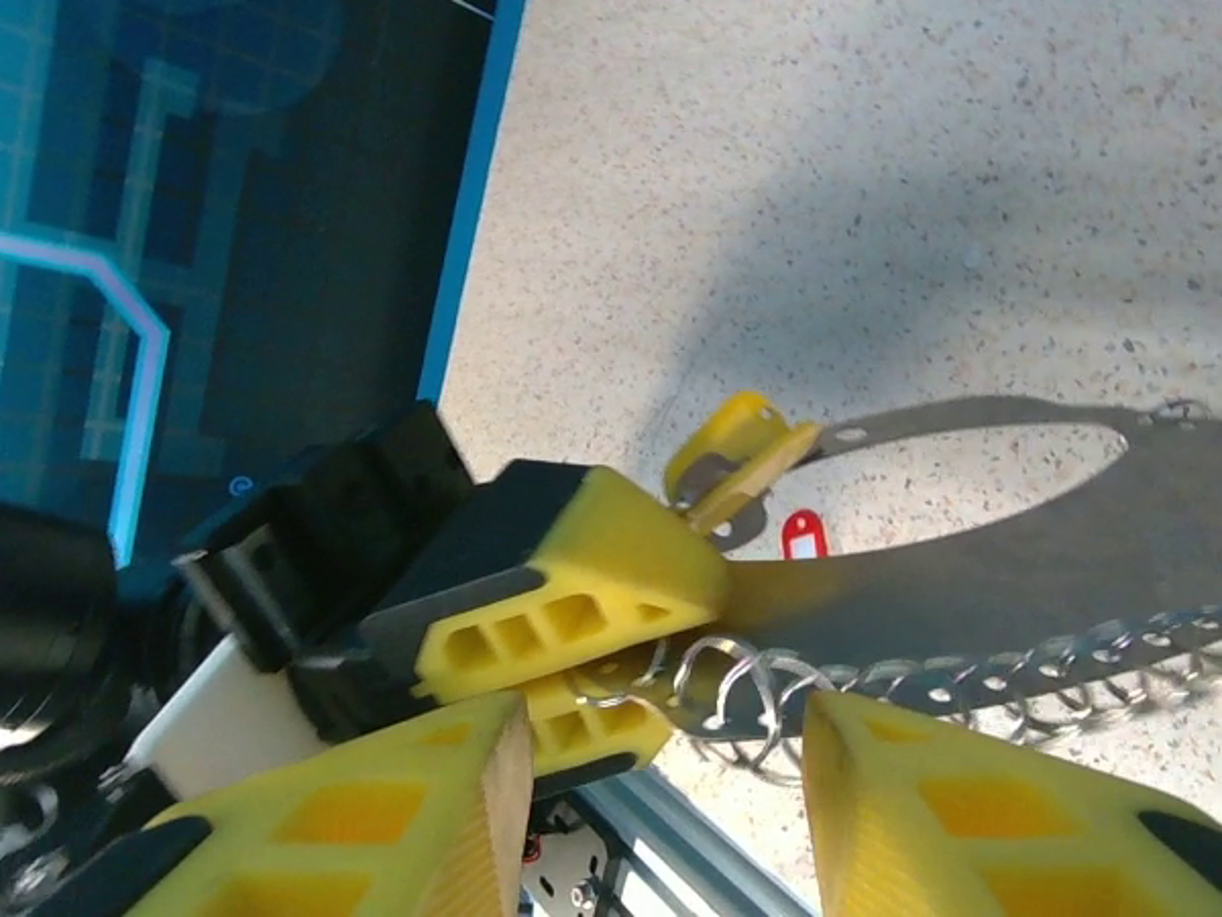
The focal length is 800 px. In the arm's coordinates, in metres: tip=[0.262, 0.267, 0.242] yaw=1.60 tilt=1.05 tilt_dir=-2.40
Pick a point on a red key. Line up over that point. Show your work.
Red key: at (805, 534)
Going straight down, the gripper lands at: (941, 702)
Error right in the image ≈ -0.159 m
Error up in the image ≈ 0.059 m
Image right, in the arm's axes = (cos(yaw), sin(yaw)) = (cos(1.60), sin(1.60)) = (-0.029, 1.000)
Image up, in the arm's axes = (-sin(yaw), cos(yaw)) = (-1.000, -0.029)
Move = error right × image right + error up × image up = -0.159 × (-0.029, 1.000) + 0.059 × (-1.000, -0.029) = (-0.054, -0.161) m
Target = tip + move = (0.262, 0.267) + (-0.054, -0.161) = (0.208, 0.106) m
Distance to move = √((-0.054)² + (-0.161)²) = 0.170 m
Lined up to begin with (within 0.02 m)? 0.170 ≥ 0.02, so no
